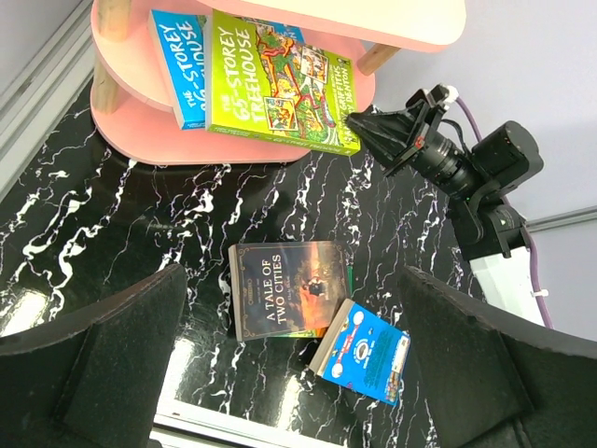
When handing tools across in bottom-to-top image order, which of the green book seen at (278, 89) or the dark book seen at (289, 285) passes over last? the green book
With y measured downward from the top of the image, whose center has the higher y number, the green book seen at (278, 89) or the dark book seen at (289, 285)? the dark book
